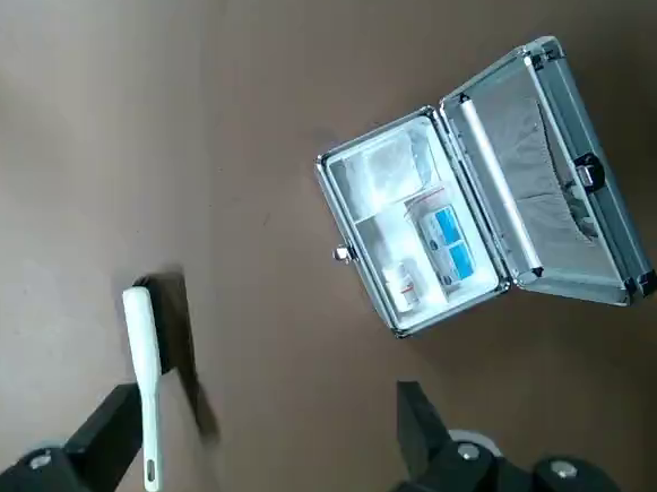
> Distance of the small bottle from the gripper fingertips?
421 mm
